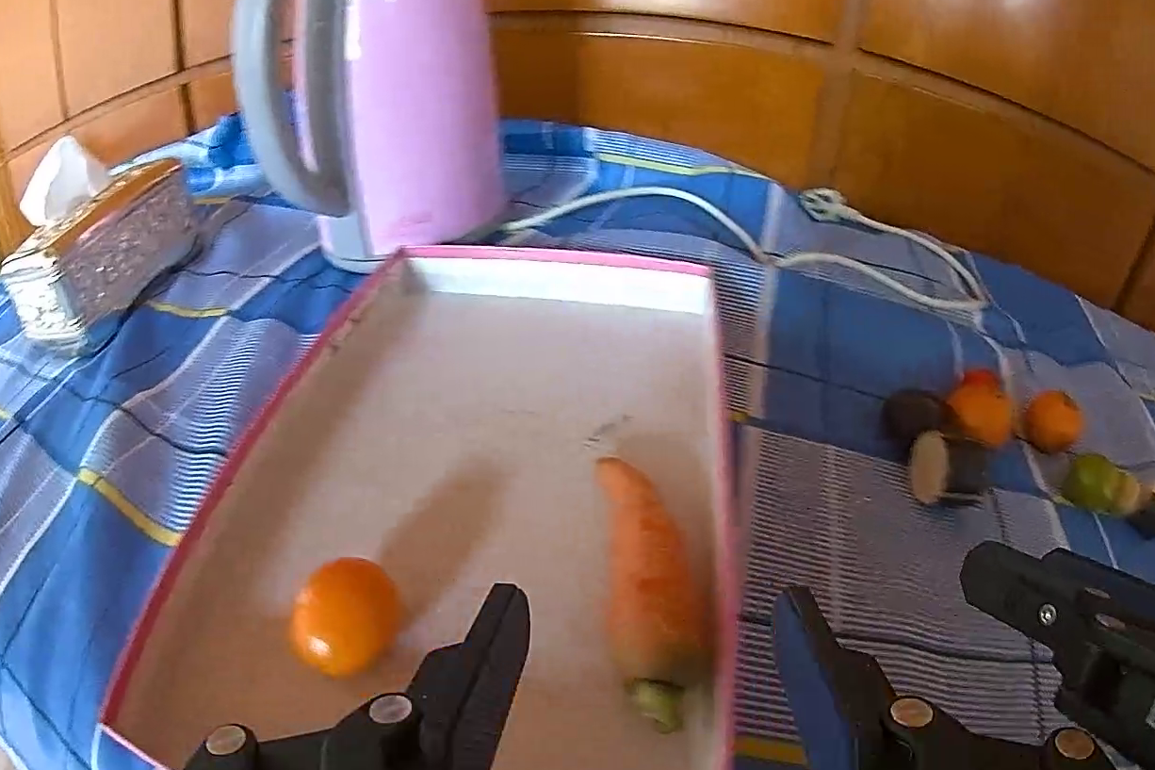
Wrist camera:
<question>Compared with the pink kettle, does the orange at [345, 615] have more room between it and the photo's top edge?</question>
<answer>Yes</answer>
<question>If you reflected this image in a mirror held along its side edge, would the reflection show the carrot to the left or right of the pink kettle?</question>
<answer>Left</answer>
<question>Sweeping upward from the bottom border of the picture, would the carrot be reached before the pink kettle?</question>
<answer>Yes</answer>
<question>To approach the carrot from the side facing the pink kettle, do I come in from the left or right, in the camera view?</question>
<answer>Left</answer>
